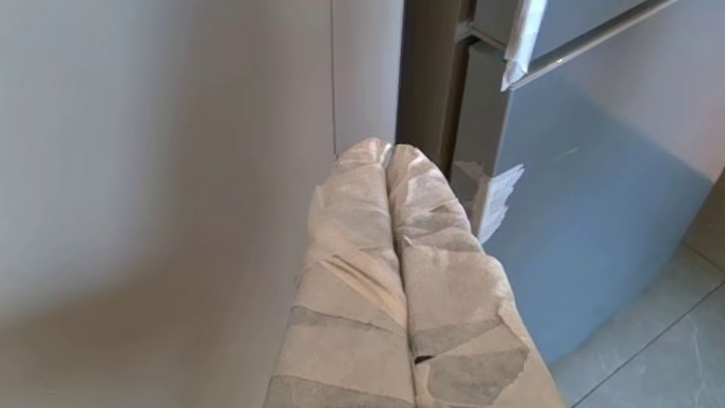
Question: With pixel (204,45) as zero, what's the depth of pixel (678,378)? Answer in millimetres. Write numbers in words.
Answer: eight hundred twenty-two millimetres

Question: If I'm looking through this camera, how far away is pixel (204,333)? Answer in millimetres. Write numbers in words.
Answer: six hundred seventeen millimetres

Question: the depth at pixel (686,341)? Answer in millimetres. Write numbers in words.
Answer: one thousand two hundred eighty-eight millimetres

Question: Which object lies further away from the lens, pixel (131,360) or pixel (680,281)?
Answer: pixel (680,281)

Question: Camera-to-pixel (444,55) range? Answer in millimetres. Write numbers in words.
Answer: five hundred sixty-four millimetres

Question: Measure how far pixel (131,360) and pixel (680,281) are from each other. Answer in millimetres. Write numbers in words.
Answer: one thousand one hundred fifty-three millimetres

